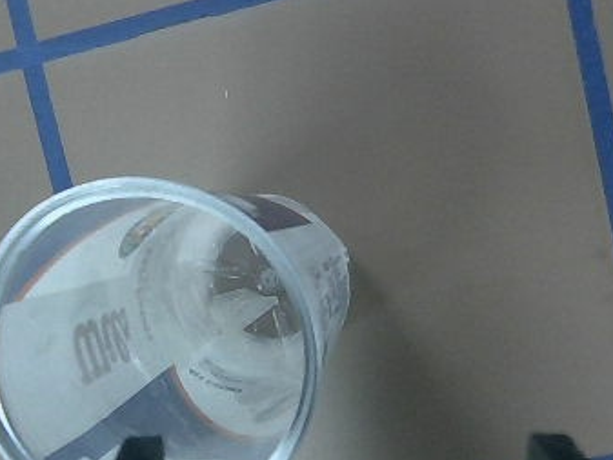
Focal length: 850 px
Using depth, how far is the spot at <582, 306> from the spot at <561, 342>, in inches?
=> About 0.7 in.
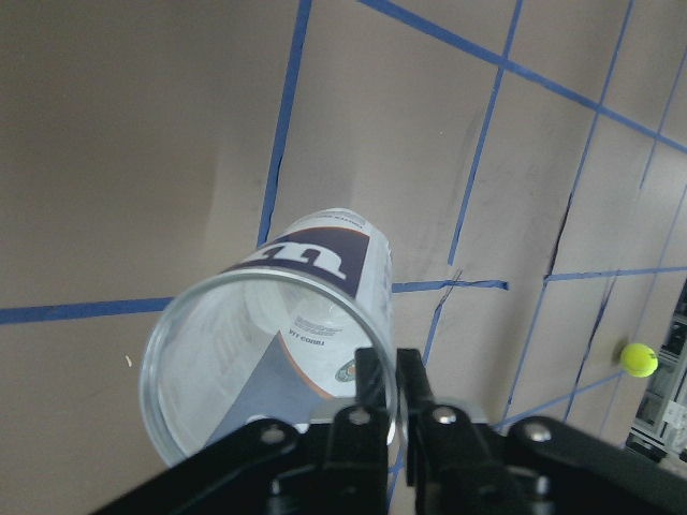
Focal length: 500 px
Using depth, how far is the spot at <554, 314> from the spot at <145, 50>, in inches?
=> About 27.5 in.
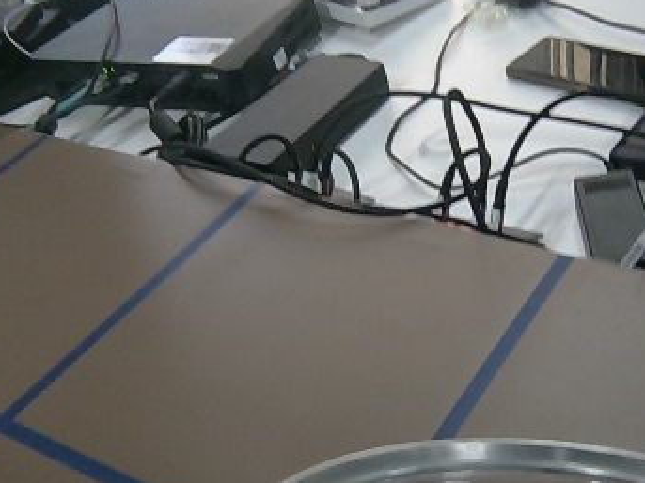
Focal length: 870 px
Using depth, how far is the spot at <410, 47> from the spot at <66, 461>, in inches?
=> About 23.4 in.
